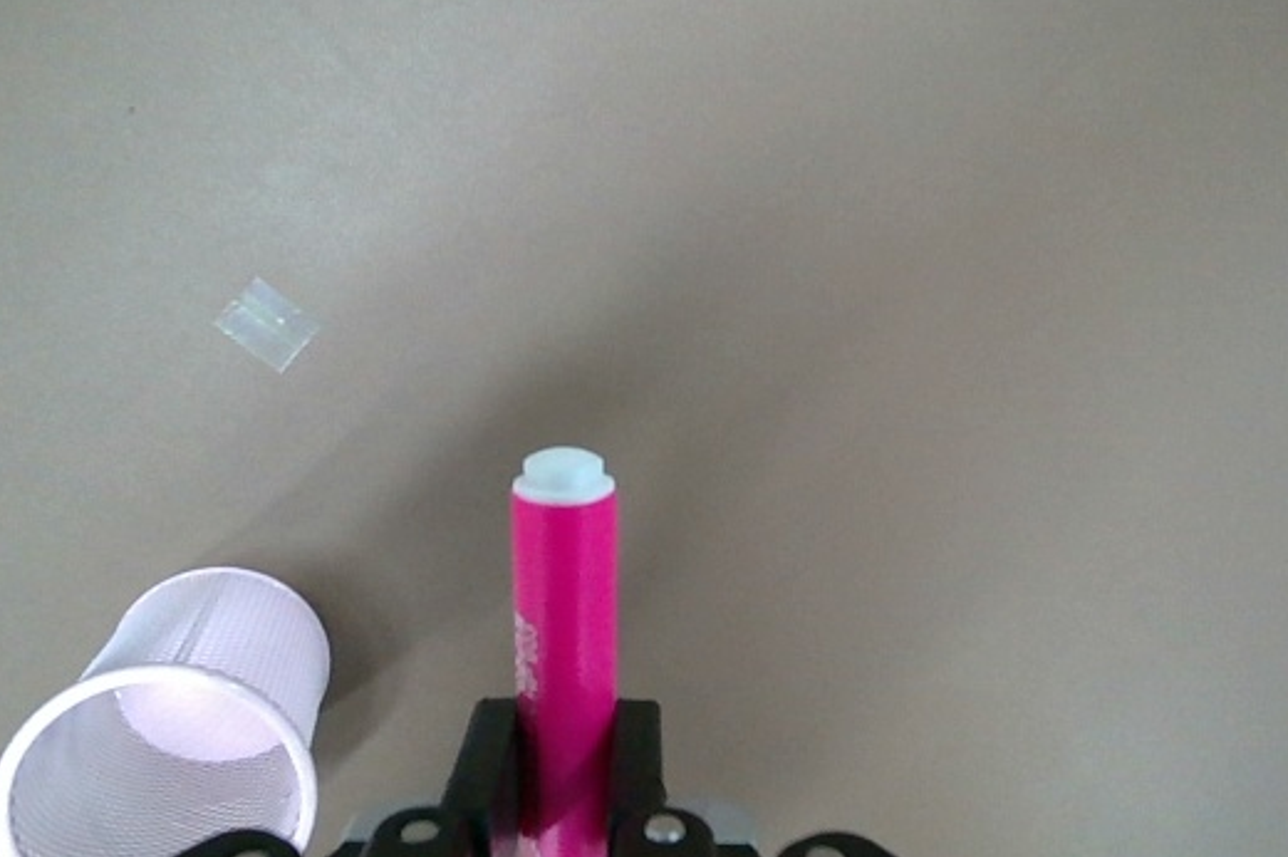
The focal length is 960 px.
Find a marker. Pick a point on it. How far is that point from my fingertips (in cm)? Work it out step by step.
Where the fingertips would meet: at (564, 757), depth ≈ 16.4 cm
Marker: at (563, 494), depth ≈ 14.1 cm
Forward = object depth − fingertip depth = 14.1 − 16.4 = -2.3 cm
Right of the fingertips ≈ 0.1 cm
Down from the fingertips ≈ -4.8 cm
Distance = √(forward² + right² + down²) = √((-2.3)² + 0.1² + (-4.8)²) = 5.3 cm
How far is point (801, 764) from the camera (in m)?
0.432
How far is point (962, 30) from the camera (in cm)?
39.0
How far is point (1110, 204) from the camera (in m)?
0.417
